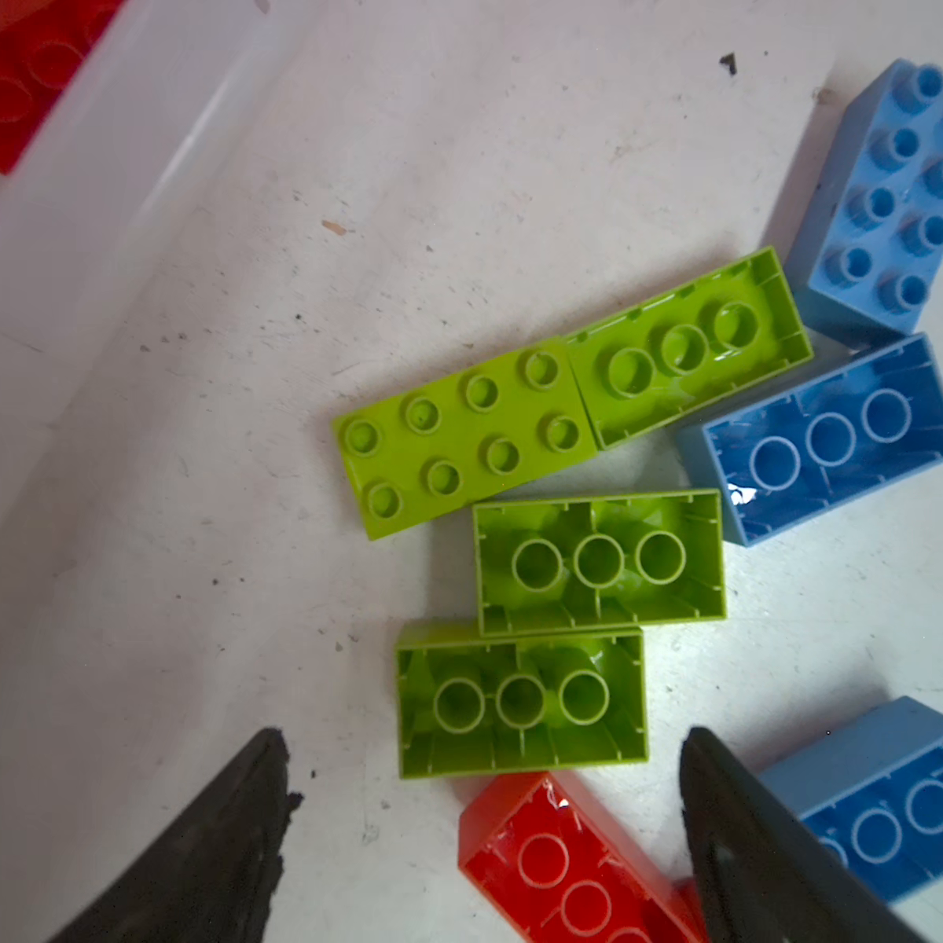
**Question:** To put a marker next to the blue brick at (893, 808) on the side nearest the red brick at (566, 857), should it go on the right or left of the blue brick at (893, 808) in the photo?
**Answer:** Left

**Question:** Suppose the robot picks up the blue brick at (893, 808), then the red brick at (566, 857). Which way does its hand move between the picks, left or right?
**Answer:** Left

